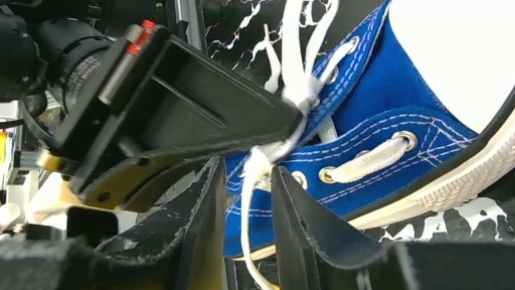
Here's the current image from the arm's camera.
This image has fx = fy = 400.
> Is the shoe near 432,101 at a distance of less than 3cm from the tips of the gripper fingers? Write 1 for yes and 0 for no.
0
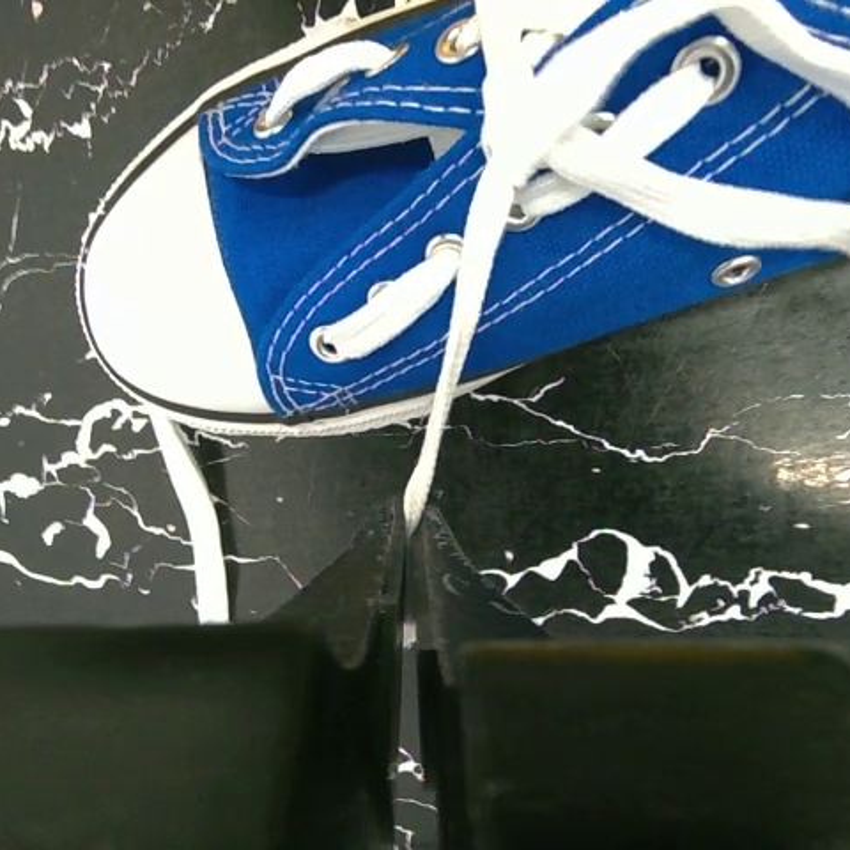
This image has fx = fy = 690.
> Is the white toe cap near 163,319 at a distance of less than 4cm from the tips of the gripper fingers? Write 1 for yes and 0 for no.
0
